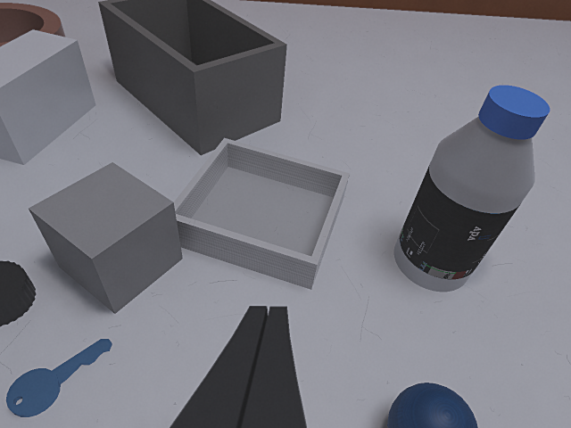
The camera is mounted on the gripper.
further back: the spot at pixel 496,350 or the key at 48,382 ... The spot at pixel 496,350
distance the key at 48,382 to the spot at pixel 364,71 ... 43.3 cm
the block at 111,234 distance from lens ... 22.0 cm
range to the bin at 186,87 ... 31.9 cm
